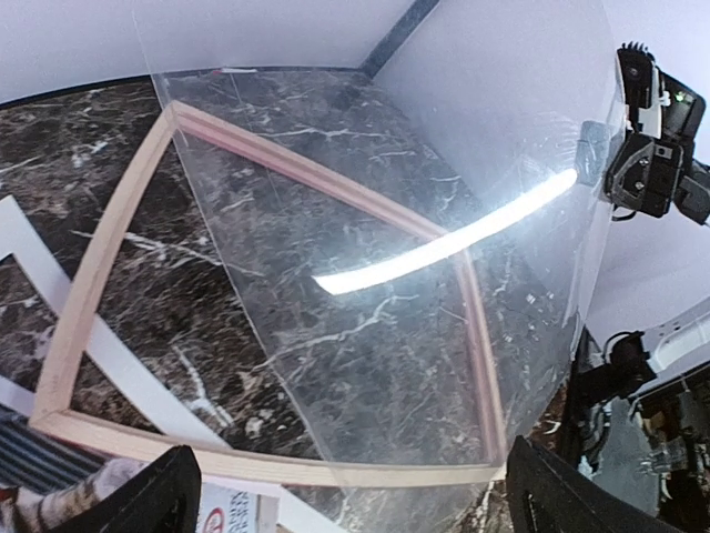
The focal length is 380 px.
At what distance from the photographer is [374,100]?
2.243 ft

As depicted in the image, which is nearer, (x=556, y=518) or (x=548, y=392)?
(x=556, y=518)

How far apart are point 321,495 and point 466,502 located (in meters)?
0.17

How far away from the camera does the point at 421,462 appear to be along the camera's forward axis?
1.054 feet

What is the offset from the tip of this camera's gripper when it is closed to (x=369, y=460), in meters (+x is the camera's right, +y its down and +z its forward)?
(0.018, 0.109, 0.203)

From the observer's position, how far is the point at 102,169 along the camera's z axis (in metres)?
0.28

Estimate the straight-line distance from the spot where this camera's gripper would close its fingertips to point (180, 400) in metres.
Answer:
0.19

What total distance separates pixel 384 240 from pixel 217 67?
1.142 ft

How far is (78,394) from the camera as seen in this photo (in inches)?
7.72

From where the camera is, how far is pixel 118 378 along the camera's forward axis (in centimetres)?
21.8

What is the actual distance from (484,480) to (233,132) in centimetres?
46.6

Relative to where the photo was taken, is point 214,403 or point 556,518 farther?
point 214,403

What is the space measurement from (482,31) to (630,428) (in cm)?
93.0

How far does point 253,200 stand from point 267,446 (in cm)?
23.4

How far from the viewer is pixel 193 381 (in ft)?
0.82

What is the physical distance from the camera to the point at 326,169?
0.47m

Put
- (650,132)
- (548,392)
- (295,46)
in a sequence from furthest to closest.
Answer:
1. (295,46)
2. (548,392)
3. (650,132)

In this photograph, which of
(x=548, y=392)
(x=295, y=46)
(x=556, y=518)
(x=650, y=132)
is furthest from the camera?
(x=295, y=46)

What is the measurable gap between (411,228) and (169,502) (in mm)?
466

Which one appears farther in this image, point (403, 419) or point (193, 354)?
point (403, 419)

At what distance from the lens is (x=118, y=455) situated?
0.19 metres

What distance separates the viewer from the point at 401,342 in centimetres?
38.8

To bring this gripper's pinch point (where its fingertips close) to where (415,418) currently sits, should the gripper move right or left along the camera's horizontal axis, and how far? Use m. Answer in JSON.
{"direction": "right", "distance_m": 0.066}

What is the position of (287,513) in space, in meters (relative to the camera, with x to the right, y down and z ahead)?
(-0.041, 0.173, 0.229)

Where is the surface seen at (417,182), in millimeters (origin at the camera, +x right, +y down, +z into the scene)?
(116, -136, 593)

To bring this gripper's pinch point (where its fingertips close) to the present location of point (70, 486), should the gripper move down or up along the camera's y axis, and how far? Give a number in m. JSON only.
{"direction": "down", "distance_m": 0.077}

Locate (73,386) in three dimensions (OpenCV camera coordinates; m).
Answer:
(-0.177, 0.077, 0.196)
